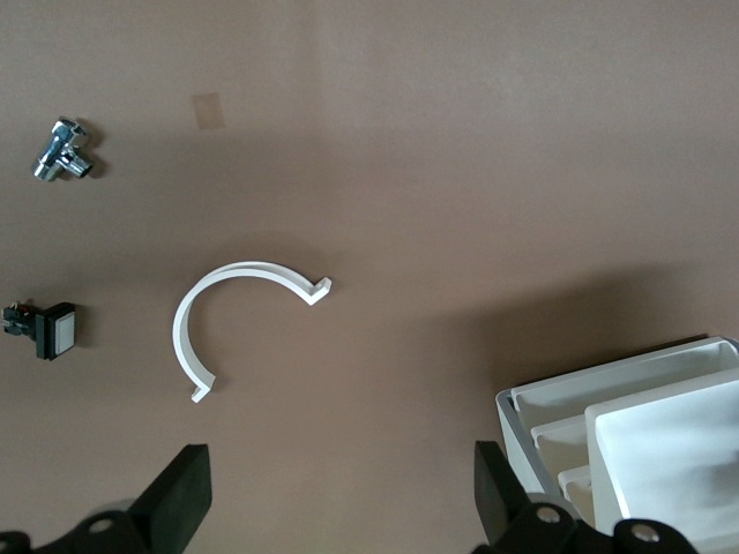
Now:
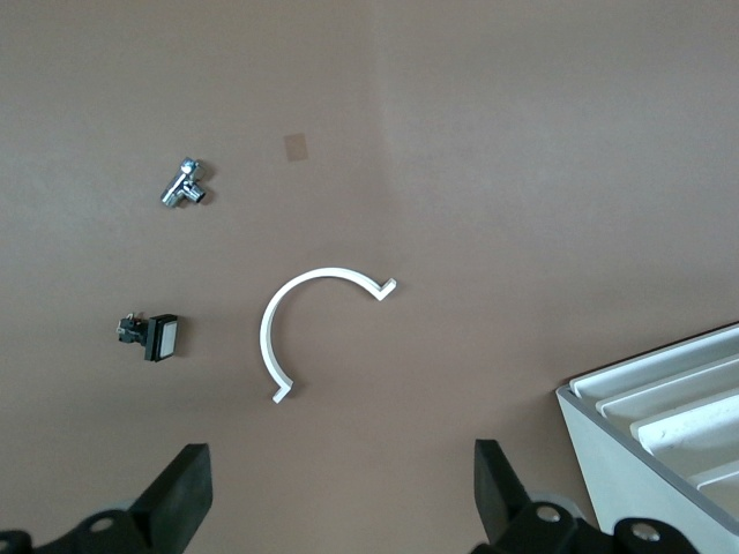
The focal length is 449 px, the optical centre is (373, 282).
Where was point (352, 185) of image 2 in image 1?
[282, 165]
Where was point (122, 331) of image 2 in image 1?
[7, 323]
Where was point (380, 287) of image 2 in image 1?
[312, 290]
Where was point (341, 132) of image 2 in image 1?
[267, 95]
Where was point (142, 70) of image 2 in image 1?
out of view
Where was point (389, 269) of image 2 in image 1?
[325, 266]
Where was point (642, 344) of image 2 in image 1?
[592, 354]
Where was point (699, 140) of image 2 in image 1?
[704, 137]
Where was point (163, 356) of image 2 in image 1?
[59, 352]
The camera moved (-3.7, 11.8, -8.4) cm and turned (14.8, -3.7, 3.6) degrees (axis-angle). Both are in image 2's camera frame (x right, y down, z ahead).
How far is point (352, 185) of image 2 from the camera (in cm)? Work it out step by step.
In image 1: (282, 165)
Lens distortion: small
Without the rotation = (282, 165) rotated by (-14.8, 3.7, -3.6) degrees = (311, 289)
Parallax in y = 289 - 185 = 104 px
Pixels from centre = 289 - 282 = 7 px
Depth = (focal length · move down - pixels from centre · move ahead) / parallax = (449 · 11.8 - 7 · (-8.4)) / 104 = (5298.2 - (-58.8)) / 104 = 5357 / 104 = 51.5 cm
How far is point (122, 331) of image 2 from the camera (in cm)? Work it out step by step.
In image 1: (7, 323)
Lens distortion: small
Without the rotation = (7, 323) rotated by (-14.8, 3.7, -3.6) degrees = (38, 463)
Parallax in y = 463 - 331 = 132 px
Pixels from centre = 463 - 282 = 181 px
Depth = (focal length · move down - pixels from centre · move ahead) / parallax = (449 · 11.8 - 181 · (-8.4)) / 132 = (5298.2 - (-1520.4)) / 132 = 6818.6 / 132 = 51.7 cm
